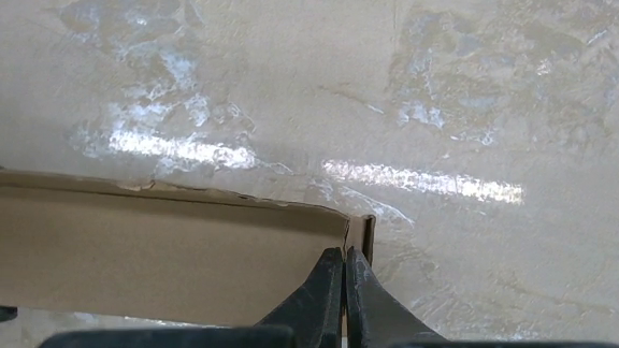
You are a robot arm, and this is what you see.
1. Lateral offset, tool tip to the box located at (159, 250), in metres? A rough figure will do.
The off-center distance of the box located at (159, 250) from the gripper centerline is 0.07 m to the left.
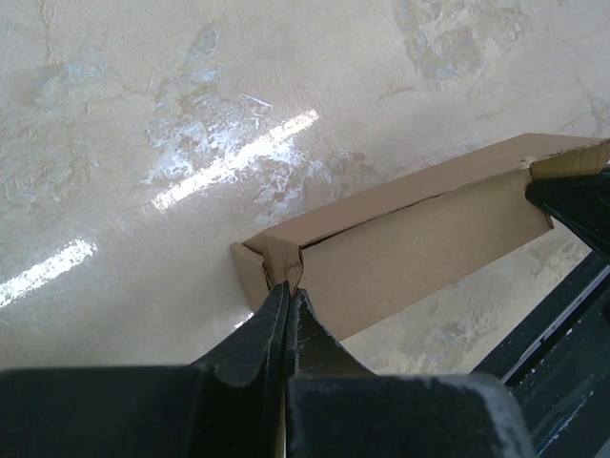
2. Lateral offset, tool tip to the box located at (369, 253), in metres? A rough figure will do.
The off-center distance of the box located at (369, 253) from the gripper centerline is 0.04 m to the right.
